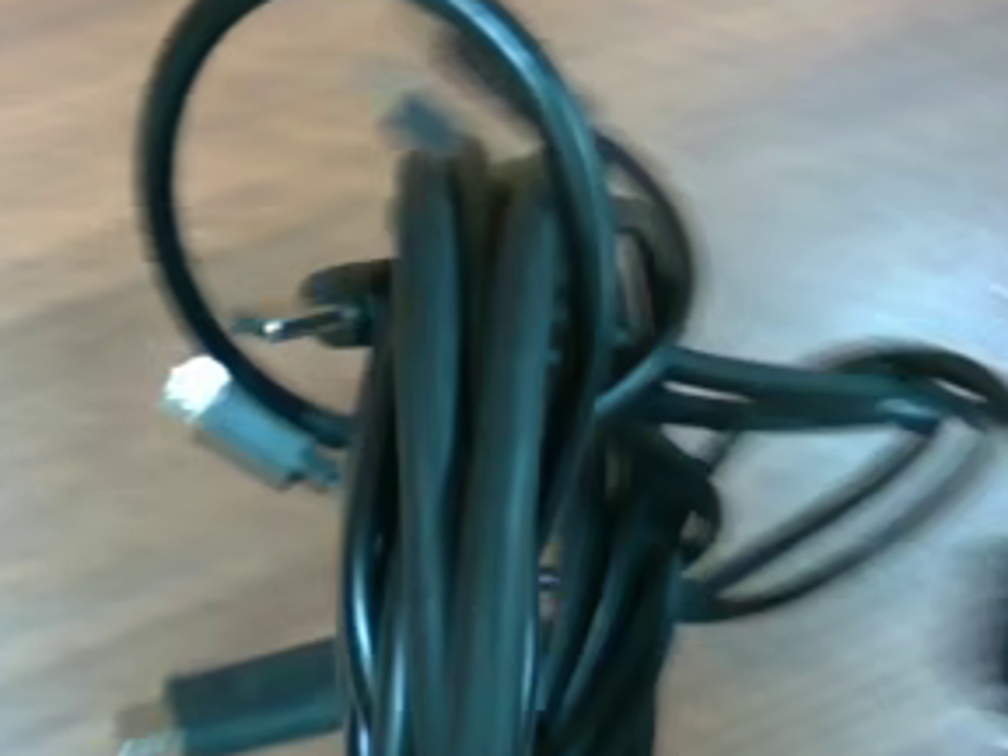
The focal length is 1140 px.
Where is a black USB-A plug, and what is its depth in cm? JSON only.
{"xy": [236, 708], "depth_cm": 22.2}
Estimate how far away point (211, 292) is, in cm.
23.0
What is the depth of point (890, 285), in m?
0.263
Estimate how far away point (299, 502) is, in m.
0.230
